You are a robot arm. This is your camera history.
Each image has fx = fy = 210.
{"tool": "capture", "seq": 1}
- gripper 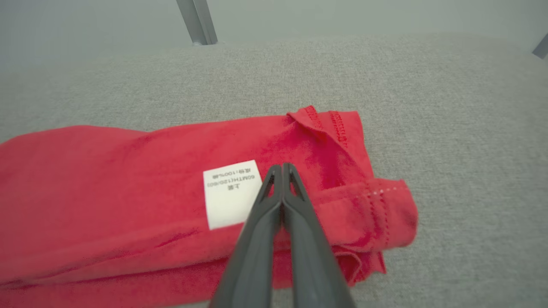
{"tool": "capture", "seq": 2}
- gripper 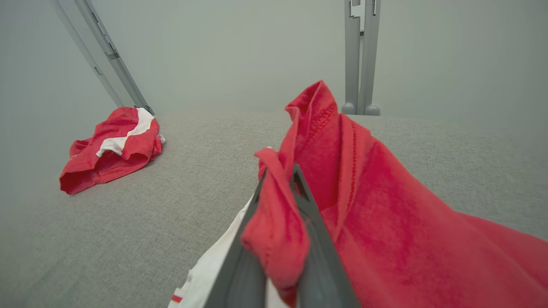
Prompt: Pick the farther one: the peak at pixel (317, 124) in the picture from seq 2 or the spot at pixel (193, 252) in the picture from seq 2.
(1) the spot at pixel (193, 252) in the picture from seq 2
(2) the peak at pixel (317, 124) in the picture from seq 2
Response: (1) the spot at pixel (193, 252) in the picture from seq 2

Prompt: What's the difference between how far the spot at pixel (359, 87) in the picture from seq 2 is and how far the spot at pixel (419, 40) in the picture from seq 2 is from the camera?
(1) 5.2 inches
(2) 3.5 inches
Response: (1) 5.2 inches

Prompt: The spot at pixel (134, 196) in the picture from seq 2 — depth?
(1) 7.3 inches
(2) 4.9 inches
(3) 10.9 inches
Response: (3) 10.9 inches

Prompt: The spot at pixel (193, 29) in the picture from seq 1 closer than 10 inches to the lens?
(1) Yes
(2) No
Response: (2) No

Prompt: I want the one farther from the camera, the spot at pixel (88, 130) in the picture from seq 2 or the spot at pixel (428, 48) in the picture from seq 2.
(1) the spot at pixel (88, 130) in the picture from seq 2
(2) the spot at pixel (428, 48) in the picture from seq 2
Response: (1) the spot at pixel (88, 130) in the picture from seq 2

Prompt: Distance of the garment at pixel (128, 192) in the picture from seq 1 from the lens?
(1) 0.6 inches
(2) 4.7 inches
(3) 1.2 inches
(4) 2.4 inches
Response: (2) 4.7 inches

